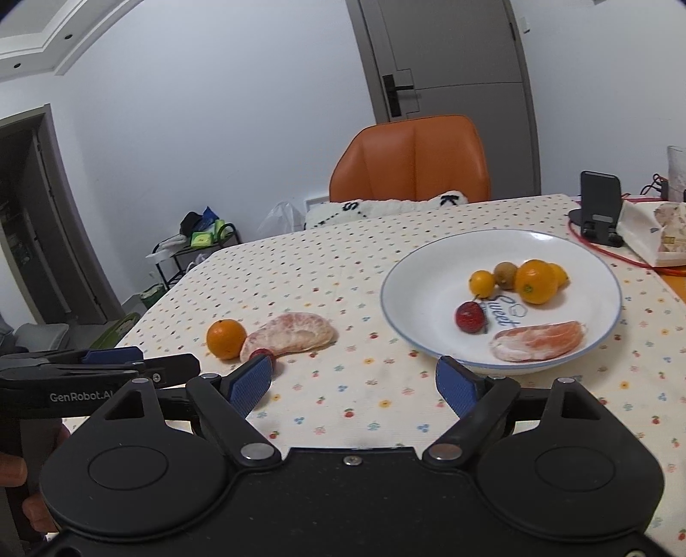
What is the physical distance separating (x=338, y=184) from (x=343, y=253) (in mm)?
504

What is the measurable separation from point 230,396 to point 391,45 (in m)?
1.78

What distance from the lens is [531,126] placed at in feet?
4.60

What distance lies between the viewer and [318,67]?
56.38 inches

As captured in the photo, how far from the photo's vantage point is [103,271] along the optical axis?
2101 mm

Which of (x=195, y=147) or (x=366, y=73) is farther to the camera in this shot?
(x=195, y=147)

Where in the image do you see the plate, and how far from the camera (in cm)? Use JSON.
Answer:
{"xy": [412, 274], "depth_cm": 30.2}

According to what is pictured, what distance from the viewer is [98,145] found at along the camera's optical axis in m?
1.73

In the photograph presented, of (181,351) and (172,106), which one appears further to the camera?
(172,106)

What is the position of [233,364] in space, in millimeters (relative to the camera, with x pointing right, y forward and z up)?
(-115, 287, -79)

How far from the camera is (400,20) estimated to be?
1.23 meters

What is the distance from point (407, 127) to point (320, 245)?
1.786ft

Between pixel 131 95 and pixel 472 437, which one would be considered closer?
pixel 472 437

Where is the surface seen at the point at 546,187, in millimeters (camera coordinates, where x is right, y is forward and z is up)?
(1067, 1478, 523)

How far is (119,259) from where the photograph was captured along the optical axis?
7.328 feet

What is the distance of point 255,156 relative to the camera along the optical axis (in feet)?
5.65

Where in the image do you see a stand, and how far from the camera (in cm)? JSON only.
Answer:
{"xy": [599, 206], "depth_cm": 32.4}

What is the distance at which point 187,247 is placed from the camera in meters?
1.85

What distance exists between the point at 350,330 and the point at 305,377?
0.07 m
